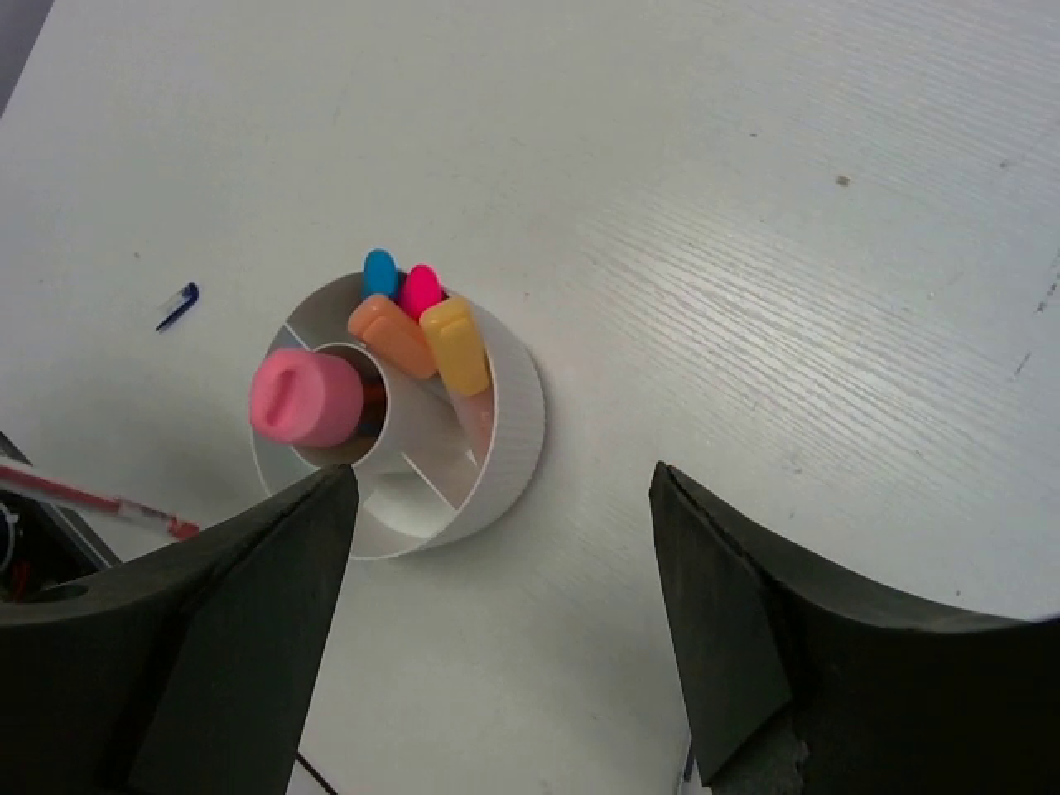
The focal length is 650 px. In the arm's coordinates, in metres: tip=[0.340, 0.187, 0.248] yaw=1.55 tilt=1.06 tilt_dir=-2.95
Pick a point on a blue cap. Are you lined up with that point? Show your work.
Blue cap: pixel (381, 272)
Where the gripper would land if it went straight down: (668, 490)
Error right in the image ~ -0.113 m
Error up in the image ~ 0.102 m
Image right, in the arm's axes = (cos(yaw), sin(yaw)) = (cos(1.55), sin(1.55)) = (0.021, 1.000)
Image up, in the arm's axes = (-sin(yaw), cos(yaw)) = (-1.000, 0.021)
Move = error right * image right + error up * image up = -0.113 * (0.021, 1.000) + 0.102 * (-1.000, 0.021) = (-0.104, -0.111) m
New position = tip + move = (0.340, 0.187) + (-0.104, -0.111) = (0.236, 0.076) m
Length of the move = sqrt((-0.104)**2 + (-0.111)**2) = 0.152 m
Lined up (within 0.02 m)? 0.152 >= 0.02, so no
